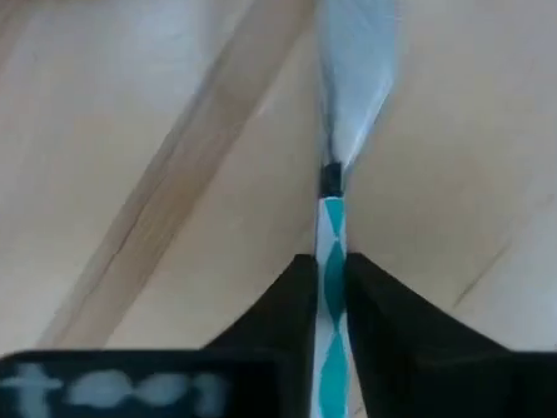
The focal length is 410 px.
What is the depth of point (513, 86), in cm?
9.0
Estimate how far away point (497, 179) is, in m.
0.094
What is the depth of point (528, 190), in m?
0.094
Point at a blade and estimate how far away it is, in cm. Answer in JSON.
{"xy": [359, 23], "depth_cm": 9.0}
